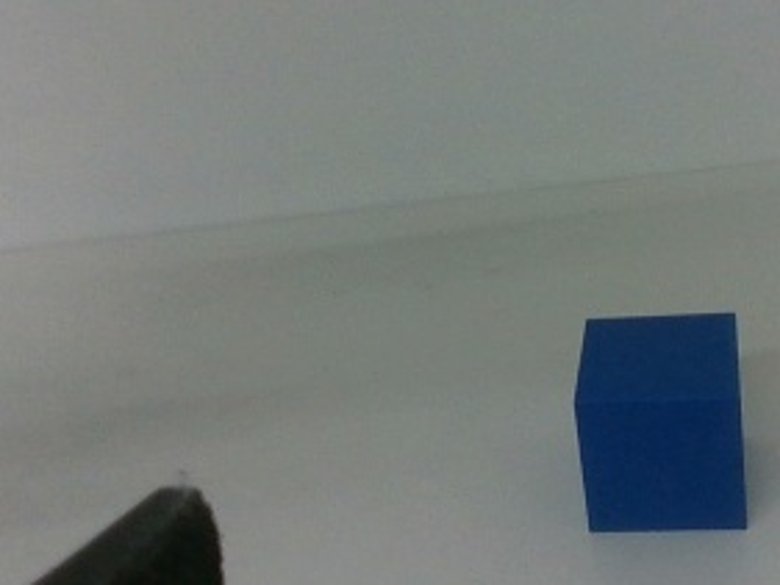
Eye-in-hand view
Question: For this image, determine the depth of the blue cube.
(A) 21.0 in (B) 14.6 in
Answer: (B)

Question: In the real world, how wide is the blue cube?
(A) 1.9 in (B) 1.1 in
Answer: (A)

